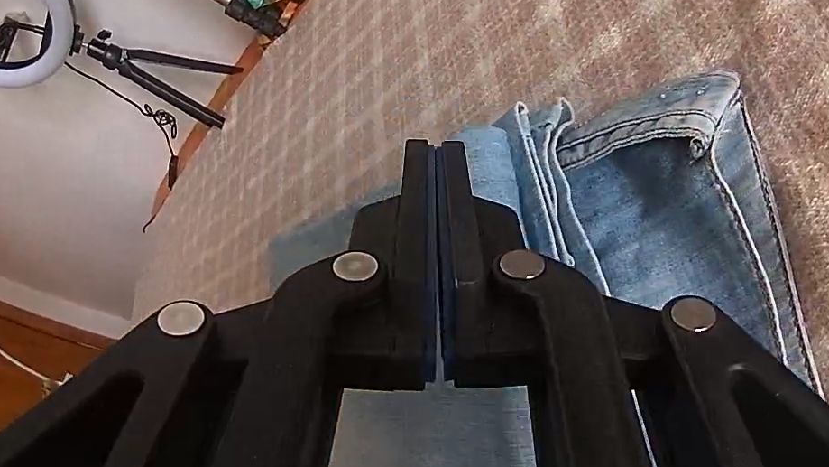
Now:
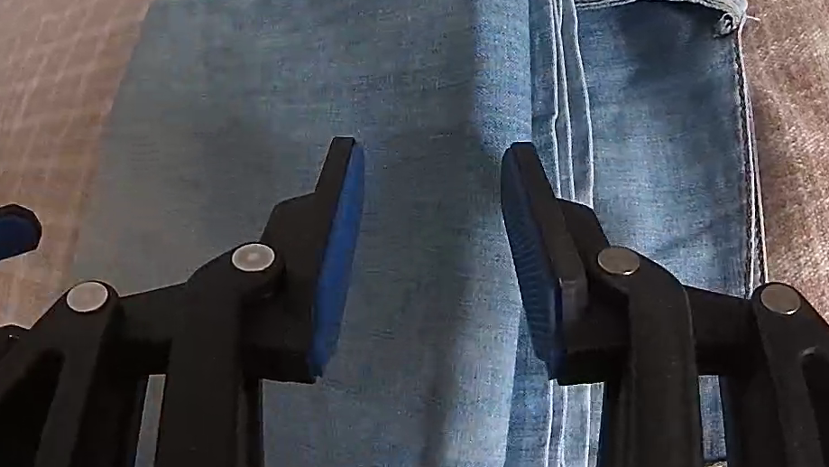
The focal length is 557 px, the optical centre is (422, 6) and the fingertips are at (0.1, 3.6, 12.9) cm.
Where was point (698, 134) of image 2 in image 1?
[710, 250]
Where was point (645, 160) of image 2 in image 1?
[670, 288]
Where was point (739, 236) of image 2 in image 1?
[767, 338]
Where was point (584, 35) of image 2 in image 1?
[589, 188]
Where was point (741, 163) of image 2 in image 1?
[752, 271]
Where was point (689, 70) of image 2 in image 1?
[680, 198]
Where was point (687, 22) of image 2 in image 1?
[665, 154]
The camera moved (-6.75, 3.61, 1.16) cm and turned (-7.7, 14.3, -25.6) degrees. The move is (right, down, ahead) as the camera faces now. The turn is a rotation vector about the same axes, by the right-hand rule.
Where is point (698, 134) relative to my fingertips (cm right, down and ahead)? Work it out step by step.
Match in image 1: (710, 250)
Lens distortion: large, but it mostly cancels out here
Corrected for the turn = (710, 250) rotated by (7.7, -14.3, 25.6) degrees = (446, 213)
Shift in x = 446 − 698 = -252 px
Pixels from centre = 446 − 422 = 24 px
Depth = (focal length × move right − pixels from centre × move ahead) / shift = (557 × (-6.75) − 24 × 1.16) / (-252) = (-3759.75 − 27.84) / (-252) = -3787.59 / (-252) = 15.0 cm
Right of the camera ≈ 8.3 cm
Down from the camera ≈ 3.8 cm
Offset = (right, down, depth) − fingertips = (8.3, 3.8, 15.0) − (0.1, 3.6, 12.9) = (8.2, 0.2, 2.1) cm
Between the fingers? no
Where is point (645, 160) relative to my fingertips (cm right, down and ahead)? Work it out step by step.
Match in image 1: (670, 288)
Lens distortion: large, but it mostly cancels out here
Corrected for the turn = (670, 288) rotated by (7.7, -14.3, 25.6) degrees = (400, 231)
Shift in x = 400 − 645 = -245 px
Pixels from centre = 400 − 422 = -22 px
Depth = (focal length × move right − pixels from centre × move ahead) / shift = (557 × (-6.75) − (-22) × 1.16) / (-245) = (-3759.75 − (-25.52)) / (-245) = -3734.23 / (-245) = 15.2 cm
Right of the camera ≈ 6.6 cm
Down from the camera ≈ 4.6 cm
Offset = (right, down, depth) − fingertips = (6.6, 4.6, 15.2) − (0.1, 3.6, 12.9) = (6.5, 1.0, 2.3) cm
Between the fingers? no
